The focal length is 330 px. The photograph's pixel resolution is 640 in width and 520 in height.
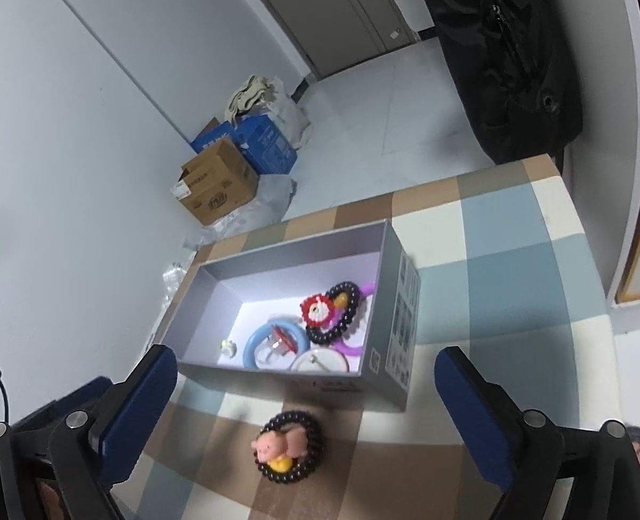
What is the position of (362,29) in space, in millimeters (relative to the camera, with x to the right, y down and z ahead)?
(320, -1644, 1911)

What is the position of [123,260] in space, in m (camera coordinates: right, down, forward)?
(-0.686, 0.003, 1.007)

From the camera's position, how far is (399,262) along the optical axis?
0.624 ft

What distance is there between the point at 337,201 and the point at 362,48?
1651 mm

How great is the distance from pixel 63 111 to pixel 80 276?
59.8cm

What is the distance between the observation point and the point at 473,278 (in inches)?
7.92

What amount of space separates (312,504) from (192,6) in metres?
2.126

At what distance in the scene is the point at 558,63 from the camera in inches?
9.69

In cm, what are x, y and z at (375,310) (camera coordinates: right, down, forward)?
(2.6, 2.4, 15.4)

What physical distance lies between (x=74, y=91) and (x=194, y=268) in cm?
104.6

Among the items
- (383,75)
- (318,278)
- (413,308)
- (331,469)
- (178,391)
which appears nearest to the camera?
(331,469)

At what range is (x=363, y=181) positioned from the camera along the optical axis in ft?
3.694

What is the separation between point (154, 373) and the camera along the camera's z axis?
8.3 centimetres

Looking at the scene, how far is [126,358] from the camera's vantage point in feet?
3.134

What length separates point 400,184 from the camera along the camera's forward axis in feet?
3.323

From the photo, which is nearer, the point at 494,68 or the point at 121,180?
the point at 494,68

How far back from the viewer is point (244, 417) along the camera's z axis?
0.225m

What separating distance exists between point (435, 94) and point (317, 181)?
27.18 inches

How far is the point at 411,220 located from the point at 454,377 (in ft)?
0.645

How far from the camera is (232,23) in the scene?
165.1cm

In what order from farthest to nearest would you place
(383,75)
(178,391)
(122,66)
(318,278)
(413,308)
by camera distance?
(383,75) > (122,66) > (178,391) > (318,278) > (413,308)

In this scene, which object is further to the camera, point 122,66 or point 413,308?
point 122,66

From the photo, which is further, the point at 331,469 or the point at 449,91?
the point at 449,91
